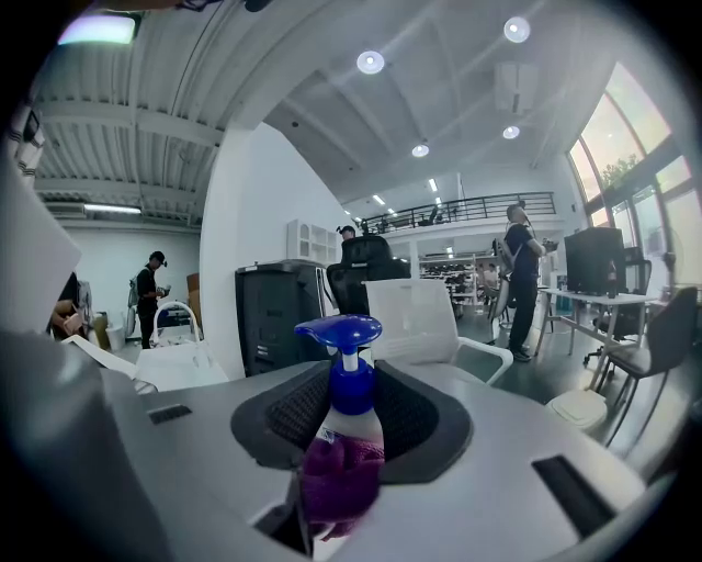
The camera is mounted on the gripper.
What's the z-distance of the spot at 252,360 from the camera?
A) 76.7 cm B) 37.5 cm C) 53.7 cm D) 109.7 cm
D
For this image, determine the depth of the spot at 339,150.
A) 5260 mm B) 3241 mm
A
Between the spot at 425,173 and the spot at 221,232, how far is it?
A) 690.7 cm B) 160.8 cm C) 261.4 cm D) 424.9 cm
A
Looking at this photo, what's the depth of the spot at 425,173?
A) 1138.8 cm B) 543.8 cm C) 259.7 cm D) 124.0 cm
B
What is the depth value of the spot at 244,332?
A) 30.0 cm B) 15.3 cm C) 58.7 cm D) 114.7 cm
D
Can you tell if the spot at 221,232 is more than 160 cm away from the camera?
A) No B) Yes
A
